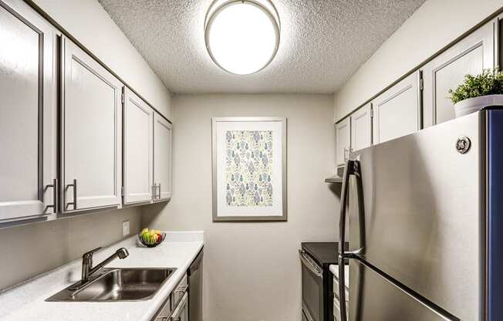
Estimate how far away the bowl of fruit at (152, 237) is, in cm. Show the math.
Edges: (138, 237), (166, 237)
Real size ≈ 24.5 cm
Size in pixels = 166 − 138 = 28 px
Focal length ≈ 340 px
Distance from the camera = focal length × real size / size in pixels = 340 × 24.5 / 28 = 297.5 cm
